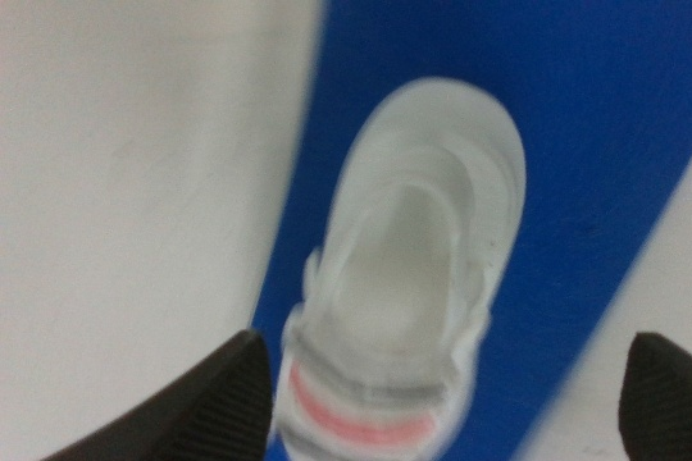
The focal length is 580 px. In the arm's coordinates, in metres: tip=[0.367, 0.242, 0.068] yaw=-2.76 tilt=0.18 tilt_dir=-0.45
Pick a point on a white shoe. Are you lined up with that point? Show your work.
White shoe: pixel (386, 328)
Where the gripper would land: (452, 303)
Gap right in the image ≈ -0.020 m
Gap up in the image ≈ -0.008 m
Image right, in the arm's axes = (cos(yaw), sin(yaw)) = (cos(-2.76), sin(-2.76)) = (-0.928, -0.372)
Image up, in the arm's axes = (-sin(yaw), cos(yaw)) = (0.372, -0.928)
Move = gap right × image right + gap up × image up = -0.020 × (-0.928, -0.372) + (-0.008) × (0.372, -0.928) = (0.016, 0.015) m
Goal = tip + move = (0.367, 0.242) + (0.016, 0.015) = (0.383, 0.257) m
Distance to move = √(0.016² + 0.015²) = 0.022 m
Lined up (within 0.02 m)? 0.022 ≥ 0.02, so no
